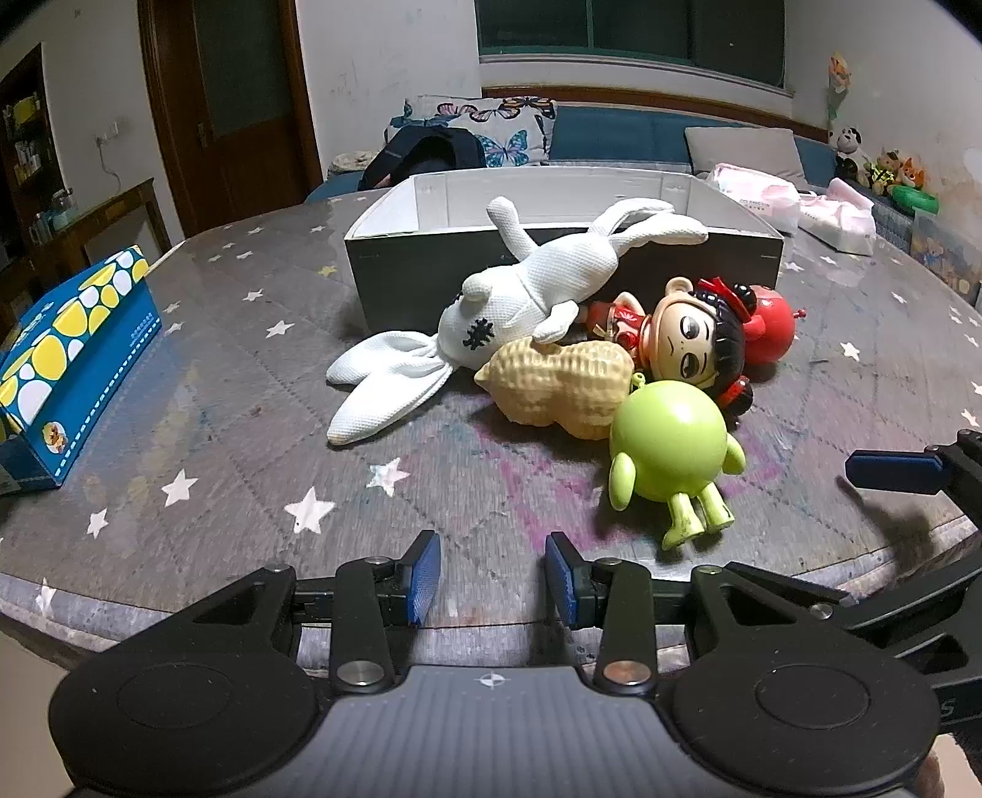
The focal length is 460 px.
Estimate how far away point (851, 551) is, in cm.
15.7
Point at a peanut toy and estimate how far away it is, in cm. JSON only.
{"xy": [565, 387], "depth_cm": 19.7}
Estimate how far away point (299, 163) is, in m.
1.890
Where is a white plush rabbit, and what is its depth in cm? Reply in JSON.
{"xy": [522, 295], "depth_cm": 22.4}
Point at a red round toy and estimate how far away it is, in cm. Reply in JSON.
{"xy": [774, 320], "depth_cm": 22.2}
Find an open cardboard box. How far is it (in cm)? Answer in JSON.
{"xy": [651, 258], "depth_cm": 25.0}
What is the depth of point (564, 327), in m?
0.202
